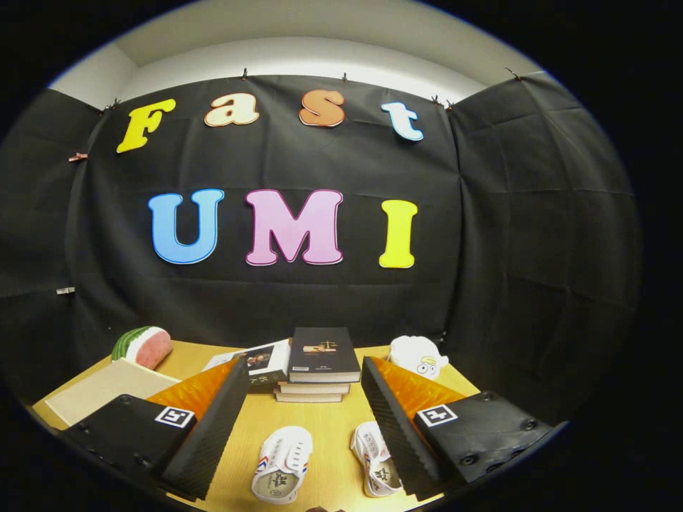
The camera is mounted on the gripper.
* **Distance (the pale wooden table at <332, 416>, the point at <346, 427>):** 49 mm
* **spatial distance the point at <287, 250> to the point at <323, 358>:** 468 mm
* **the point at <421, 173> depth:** 948 mm
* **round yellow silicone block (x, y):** No round yellow silicone block in view
